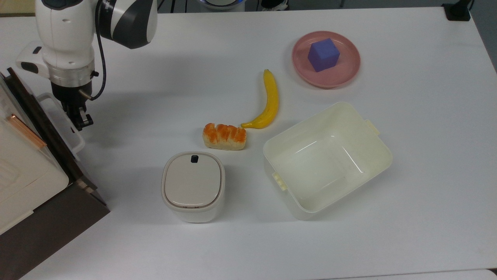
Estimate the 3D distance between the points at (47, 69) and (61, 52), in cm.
5.9
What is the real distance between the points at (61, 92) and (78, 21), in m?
0.175
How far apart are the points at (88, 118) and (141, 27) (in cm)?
23.5
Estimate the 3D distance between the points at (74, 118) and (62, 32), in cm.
25.1
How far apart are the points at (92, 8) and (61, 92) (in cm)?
17.5
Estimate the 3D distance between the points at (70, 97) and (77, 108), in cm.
3.3
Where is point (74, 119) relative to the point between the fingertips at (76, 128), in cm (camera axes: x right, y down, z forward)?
1.9, -1.6, -4.9
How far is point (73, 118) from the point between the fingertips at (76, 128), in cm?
6.1
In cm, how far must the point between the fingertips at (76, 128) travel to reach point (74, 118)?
6.2
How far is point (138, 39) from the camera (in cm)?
64.6
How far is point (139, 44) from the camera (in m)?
0.660
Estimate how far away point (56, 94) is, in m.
0.678
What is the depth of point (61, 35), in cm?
55.7
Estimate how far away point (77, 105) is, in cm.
70.2
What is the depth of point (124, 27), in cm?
62.5
